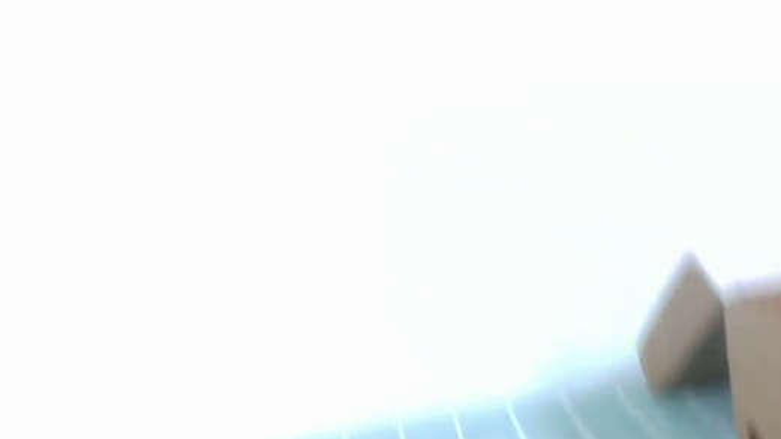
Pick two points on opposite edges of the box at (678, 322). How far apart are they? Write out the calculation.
True size ≈ 9.1 cm
Edge pixels: (674, 270), (685, 386)
Size in pixels = sqrt((685 - 674)^2 + (386 - 270)^2) = 117 px
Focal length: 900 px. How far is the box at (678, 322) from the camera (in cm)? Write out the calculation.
Distance from the camera = focal length * true size / size in pixels = 900 * 9.1 / 117 = 70.0 cm
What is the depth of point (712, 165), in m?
0.672
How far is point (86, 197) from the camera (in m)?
0.618
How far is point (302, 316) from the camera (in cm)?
66.3
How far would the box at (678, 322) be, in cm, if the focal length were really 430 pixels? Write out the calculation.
Distance from the camera = focal length * true size / size in pixels = 430 * 9.1 / 117 = 33.4 cm
